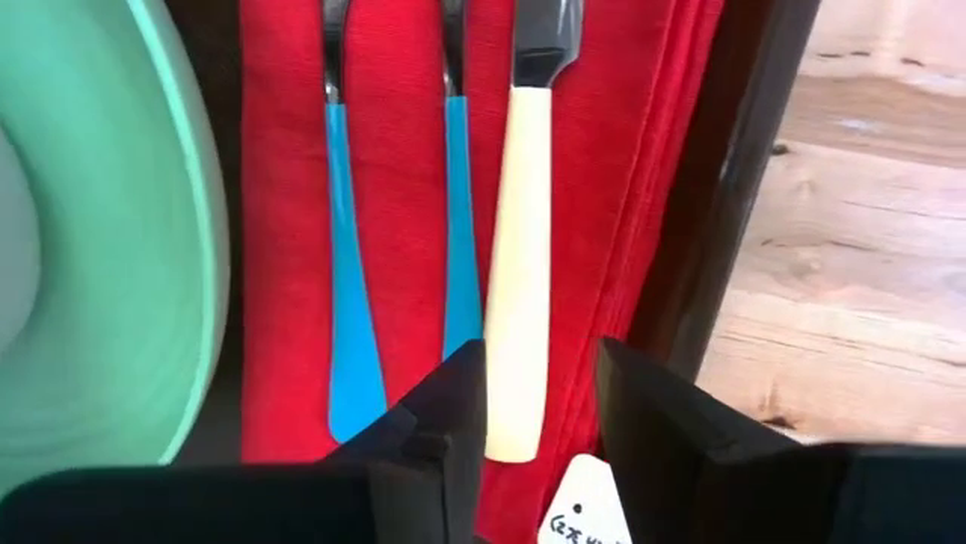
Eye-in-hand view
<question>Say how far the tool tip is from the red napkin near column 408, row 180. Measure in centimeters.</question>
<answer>It measures 6.2 centimeters.</answer>
